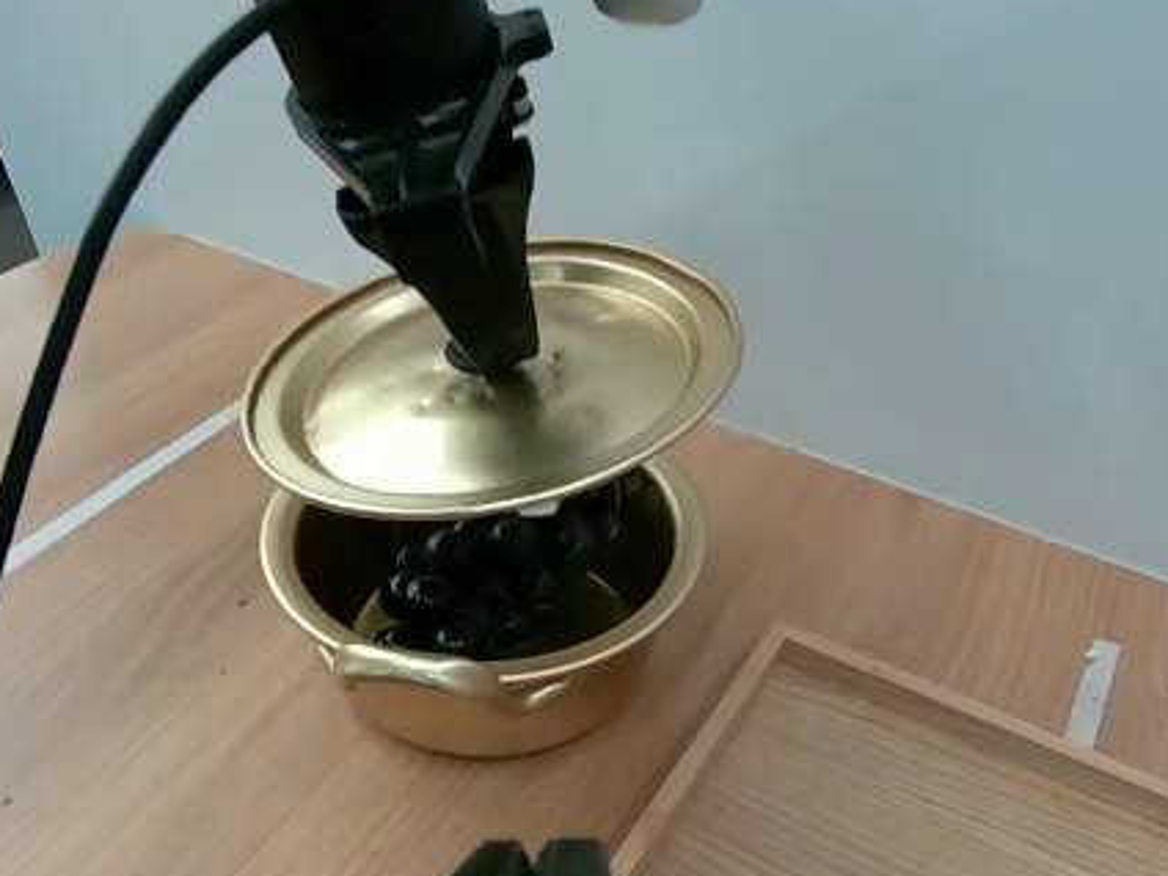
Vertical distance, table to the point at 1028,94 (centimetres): 20.0
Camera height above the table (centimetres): 33.2
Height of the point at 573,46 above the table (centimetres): 17.8
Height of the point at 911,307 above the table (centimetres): 9.9
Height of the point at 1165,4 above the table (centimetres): 23.9
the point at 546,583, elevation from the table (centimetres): 5.3
